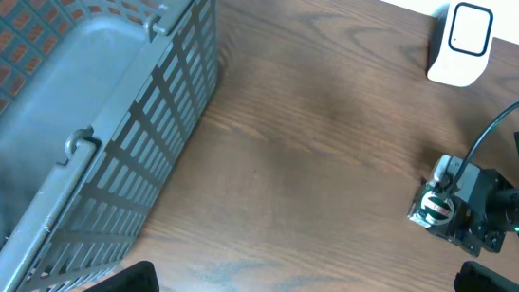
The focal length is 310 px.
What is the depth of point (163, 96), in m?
0.31
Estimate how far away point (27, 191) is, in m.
0.43
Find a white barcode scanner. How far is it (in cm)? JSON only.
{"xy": [460, 39], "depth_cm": 52.7}
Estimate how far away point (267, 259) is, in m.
0.46
